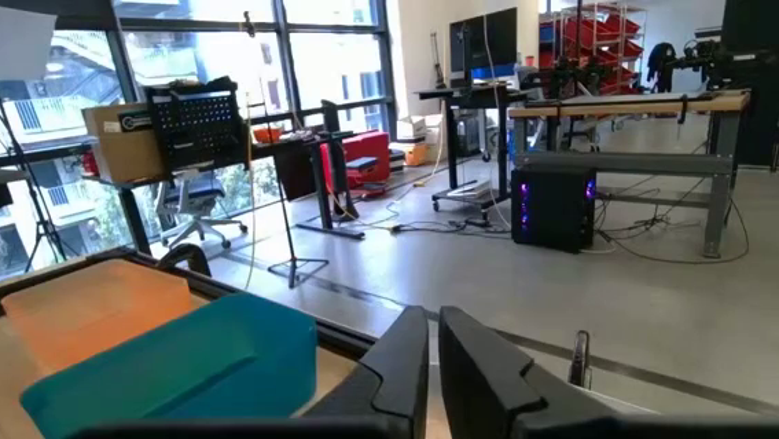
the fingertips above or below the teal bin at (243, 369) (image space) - Above.
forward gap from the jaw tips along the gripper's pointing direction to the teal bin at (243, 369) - 0.174 meters.
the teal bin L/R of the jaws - Left.
